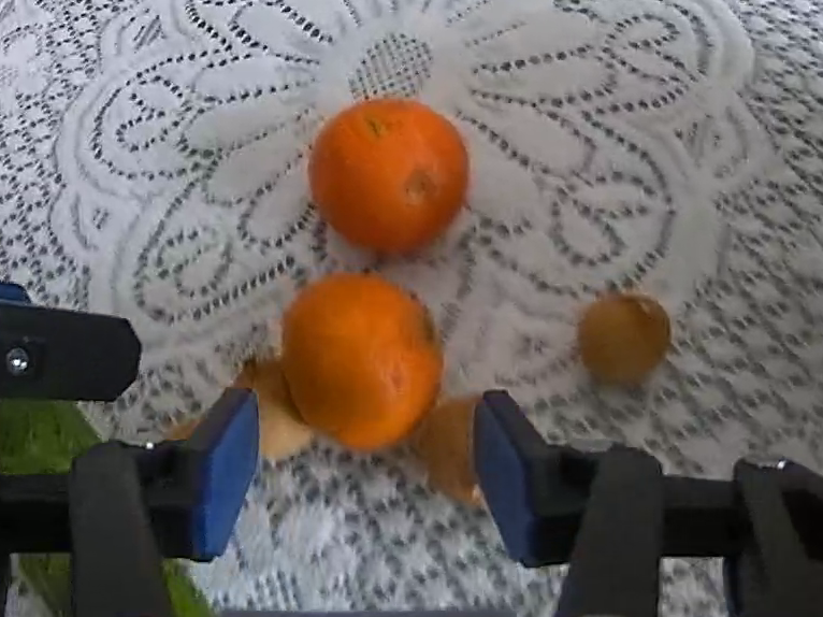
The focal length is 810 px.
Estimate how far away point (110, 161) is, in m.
0.296
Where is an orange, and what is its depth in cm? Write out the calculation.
Pixel: (364, 358)
Edge pixels: (362, 275), (362, 449)
Size in pixels = 449 − 275 = 174 px
Physical size ≈ 4.4 cm
Distance from the camera = focal length × physical size ÷ size in pixels = 810 × 4.4 ÷ 174 = 20.5 cm
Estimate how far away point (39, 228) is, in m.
0.286
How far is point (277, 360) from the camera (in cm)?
21.7
